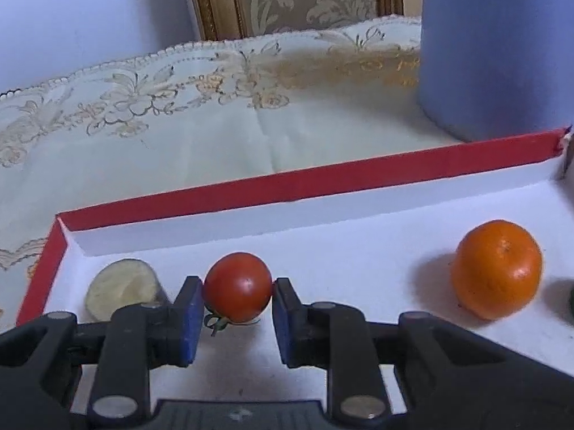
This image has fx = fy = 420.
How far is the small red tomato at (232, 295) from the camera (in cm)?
14.8
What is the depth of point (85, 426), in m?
0.058
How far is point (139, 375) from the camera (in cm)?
7.1
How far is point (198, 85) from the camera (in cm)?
40.3
